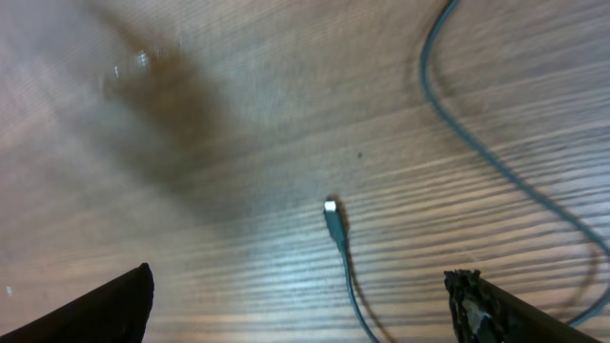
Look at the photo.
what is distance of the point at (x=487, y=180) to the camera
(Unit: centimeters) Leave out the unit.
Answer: 18.4
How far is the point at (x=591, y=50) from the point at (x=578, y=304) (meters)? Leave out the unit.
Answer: 0.155
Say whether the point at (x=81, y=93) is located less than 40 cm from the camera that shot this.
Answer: Yep.
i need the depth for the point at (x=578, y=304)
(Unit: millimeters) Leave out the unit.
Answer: 195
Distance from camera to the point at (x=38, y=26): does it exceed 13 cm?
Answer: Yep.
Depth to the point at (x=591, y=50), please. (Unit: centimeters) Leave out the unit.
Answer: 14.9
